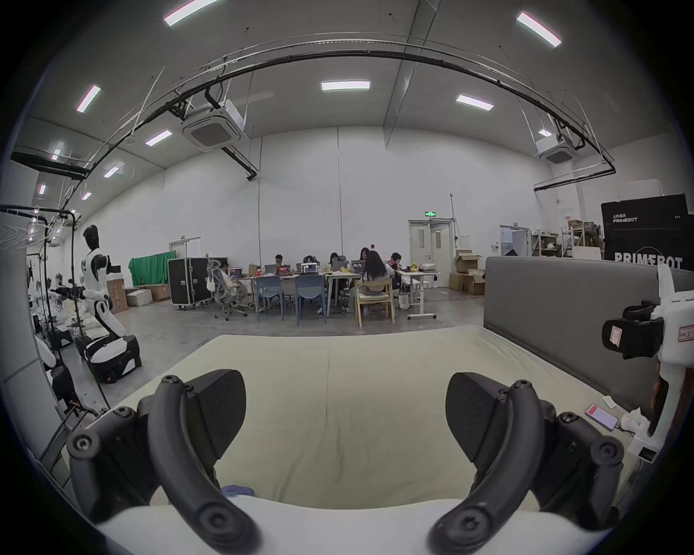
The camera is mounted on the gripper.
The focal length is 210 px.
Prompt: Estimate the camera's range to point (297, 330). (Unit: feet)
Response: 9.7 feet

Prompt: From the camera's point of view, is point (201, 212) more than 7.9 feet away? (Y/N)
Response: Y

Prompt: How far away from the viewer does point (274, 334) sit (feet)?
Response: 9.2 feet

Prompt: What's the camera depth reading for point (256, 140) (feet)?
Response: 18.5 feet

